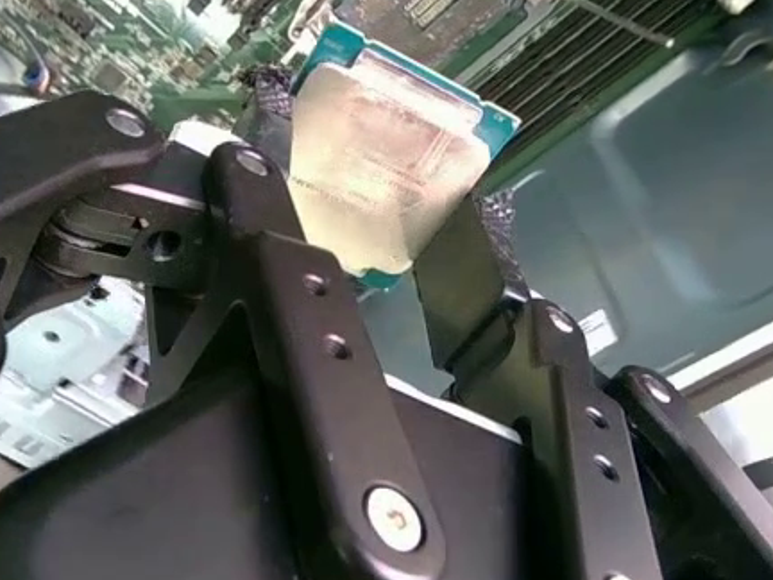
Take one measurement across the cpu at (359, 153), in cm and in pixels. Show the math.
Real size ≈ 4.0 cm
Edges: (290, 114), (454, 207)
Size in pixels = √((454 − 290)² + (207 − 114)²) = 189 px
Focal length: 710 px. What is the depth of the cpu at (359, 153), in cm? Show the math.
Depth = focal length × real size / size in pixels = 710 × 4.0 / 189 = 15.0 cm
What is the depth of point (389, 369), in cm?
31.6
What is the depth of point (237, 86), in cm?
31.4
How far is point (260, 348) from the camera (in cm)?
8.0
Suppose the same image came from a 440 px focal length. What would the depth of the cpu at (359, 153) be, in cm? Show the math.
Depth = focal length × real size / size in pixels = 440 × 4.0 / 189 = 9.3 cm
